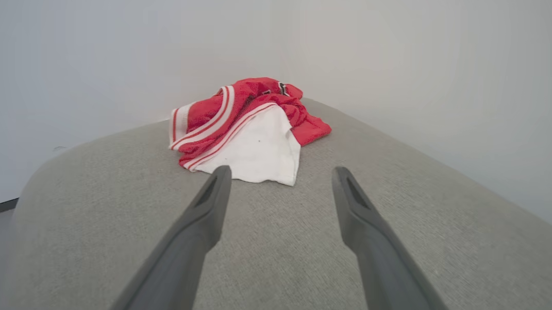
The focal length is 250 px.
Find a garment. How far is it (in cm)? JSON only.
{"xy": [244, 128], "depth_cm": 35.1}
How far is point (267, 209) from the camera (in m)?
0.261
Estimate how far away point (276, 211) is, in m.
0.258
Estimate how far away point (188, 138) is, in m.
0.340
